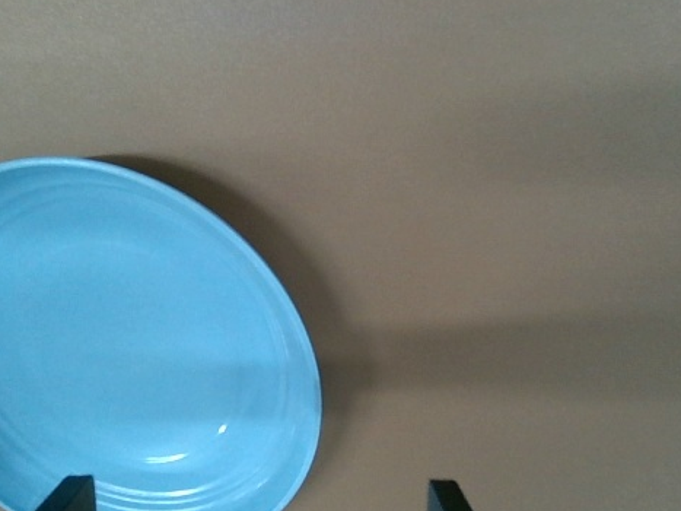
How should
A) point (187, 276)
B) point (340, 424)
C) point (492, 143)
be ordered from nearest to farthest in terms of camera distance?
point (492, 143)
point (187, 276)
point (340, 424)

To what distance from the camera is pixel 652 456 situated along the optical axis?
25.2 cm

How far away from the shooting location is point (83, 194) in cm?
22.4

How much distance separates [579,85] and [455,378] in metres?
0.126

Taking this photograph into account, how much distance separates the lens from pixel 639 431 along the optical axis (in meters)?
0.248

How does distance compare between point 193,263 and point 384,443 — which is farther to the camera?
point 384,443

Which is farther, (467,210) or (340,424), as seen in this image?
(340,424)

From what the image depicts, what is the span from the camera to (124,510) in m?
0.278

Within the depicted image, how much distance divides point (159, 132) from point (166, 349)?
0.095 meters

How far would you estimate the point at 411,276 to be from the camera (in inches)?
9.21

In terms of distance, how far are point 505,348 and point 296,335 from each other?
3.49 inches

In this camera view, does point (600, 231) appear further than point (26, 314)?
No

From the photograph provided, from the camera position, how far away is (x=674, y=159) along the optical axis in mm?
211

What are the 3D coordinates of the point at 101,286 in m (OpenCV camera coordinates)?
(-0.105, 0.014, 0.242)

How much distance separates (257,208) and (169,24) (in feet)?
0.248

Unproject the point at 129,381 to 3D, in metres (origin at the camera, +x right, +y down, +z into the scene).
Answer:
(-0.100, 0.060, 0.257)

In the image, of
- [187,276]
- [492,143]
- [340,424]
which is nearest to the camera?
[492,143]

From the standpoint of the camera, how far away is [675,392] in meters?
0.241

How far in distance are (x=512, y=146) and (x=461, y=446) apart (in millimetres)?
136

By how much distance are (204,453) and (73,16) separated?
0.198m

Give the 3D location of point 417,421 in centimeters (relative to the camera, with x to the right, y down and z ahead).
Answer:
(3.5, 7.6, 25.7)

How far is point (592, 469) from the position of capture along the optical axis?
0.257 m

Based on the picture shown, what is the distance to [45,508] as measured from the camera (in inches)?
4.81
